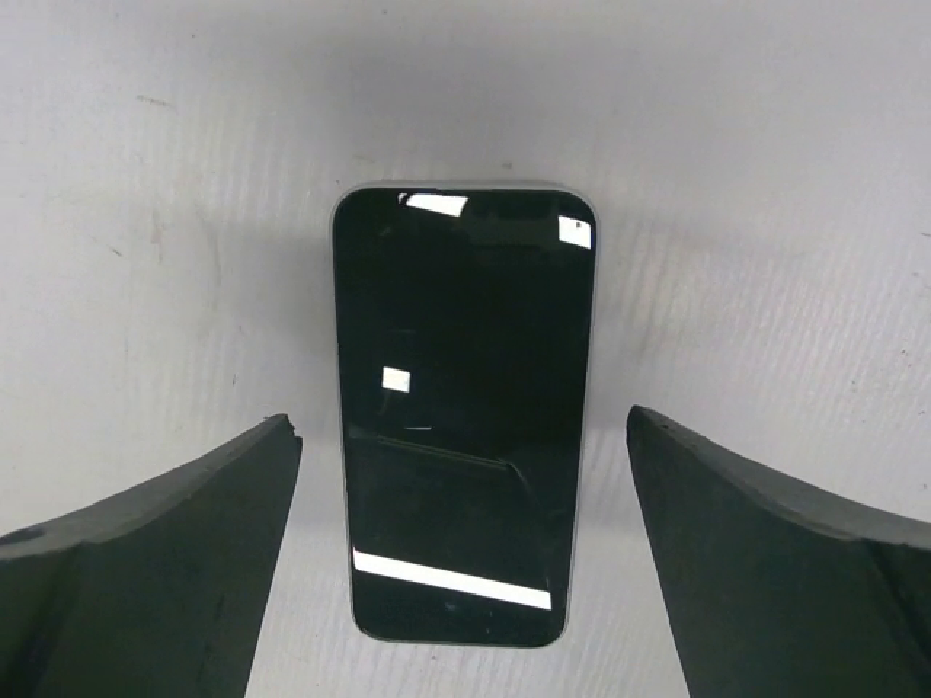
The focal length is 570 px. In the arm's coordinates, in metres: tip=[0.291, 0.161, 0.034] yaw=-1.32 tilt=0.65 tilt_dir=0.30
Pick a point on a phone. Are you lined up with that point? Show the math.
Phone: pixel (463, 422)
Where the gripper would land if lowered vertically: (465, 403)
Gap right in the image ≈ -0.001 m
Gap up in the image ≈ -0.006 m
Image right, in the arm's axes = (cos(yaw), sin(yaw)) = (cos(-1.32), sin(-1.32)) = (0.248, -0.969)
Image up, in the arm's axes = (-sin(yaw), cos(yaw)) = (0.969, 0.248)
Move = gap right × image right + gap up × image up = -0.001 × (0.248, -0.969) + (-0.006) × (0.969, 0.248) = (-0.006, -0.001) m
Goal = tip + move = (0.291, 0.161) + (-0.006, -0.001) = (0.285, 0.160) m
Length of the move = √((-0.006)² + (-0.001)²) = 0.006 m
Lined up (within 0.02 m)? 0.006 < 0.02, so yes
